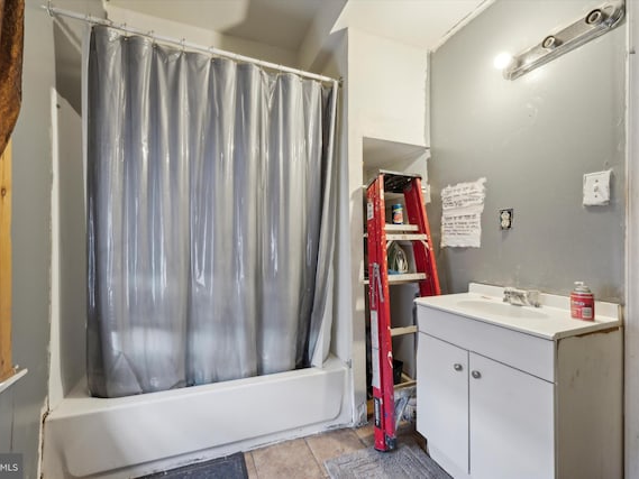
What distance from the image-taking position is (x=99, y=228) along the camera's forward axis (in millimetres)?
1149

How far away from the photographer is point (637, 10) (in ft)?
3.23

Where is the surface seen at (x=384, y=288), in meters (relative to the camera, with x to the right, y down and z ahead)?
(0.33, 0.26, 1.37)

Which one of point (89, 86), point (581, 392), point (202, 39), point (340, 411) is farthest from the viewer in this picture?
point (202, 39)

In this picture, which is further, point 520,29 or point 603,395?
point 520,29

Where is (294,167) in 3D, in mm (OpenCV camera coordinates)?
(-157, -426, 1522)

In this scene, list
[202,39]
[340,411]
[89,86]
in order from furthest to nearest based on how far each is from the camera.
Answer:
[202,39] → [340,411] → [89,86]

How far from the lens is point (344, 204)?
1.62 metres

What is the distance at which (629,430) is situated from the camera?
3.30 feet

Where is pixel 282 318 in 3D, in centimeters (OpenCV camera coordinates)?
(-23, 46, 150)

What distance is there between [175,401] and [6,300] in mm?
776

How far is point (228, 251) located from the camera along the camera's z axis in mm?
1378

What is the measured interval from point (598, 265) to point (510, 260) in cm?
31

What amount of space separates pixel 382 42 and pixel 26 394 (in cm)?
249

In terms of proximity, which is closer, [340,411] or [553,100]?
[553,100]

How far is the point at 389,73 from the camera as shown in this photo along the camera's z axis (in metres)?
1.69

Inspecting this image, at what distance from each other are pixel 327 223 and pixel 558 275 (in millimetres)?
1107

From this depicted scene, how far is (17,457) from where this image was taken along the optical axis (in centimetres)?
82

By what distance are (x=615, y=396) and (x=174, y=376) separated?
1849mm

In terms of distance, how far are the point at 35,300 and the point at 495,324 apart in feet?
5.88

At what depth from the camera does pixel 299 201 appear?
154 cm

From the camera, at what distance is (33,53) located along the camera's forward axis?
0.94 meters
